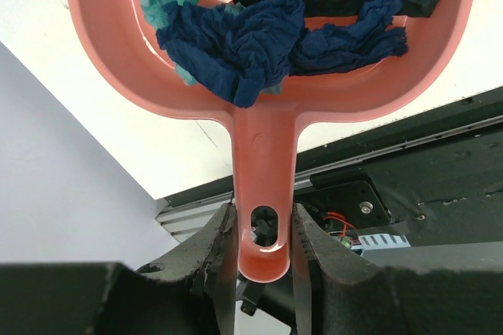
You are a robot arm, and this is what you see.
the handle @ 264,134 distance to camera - 11.7 cm.
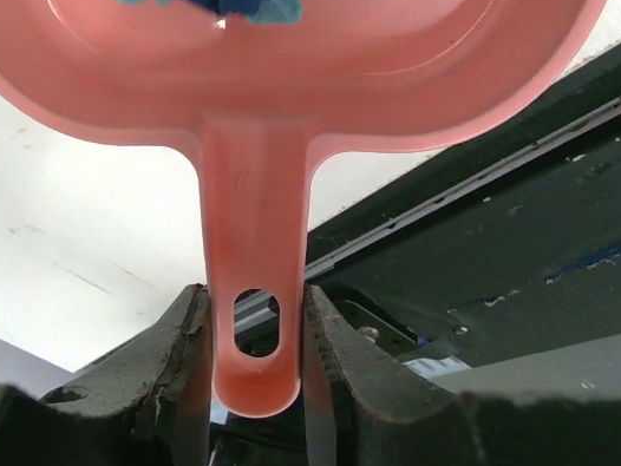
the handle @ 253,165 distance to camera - 11.7 cm.
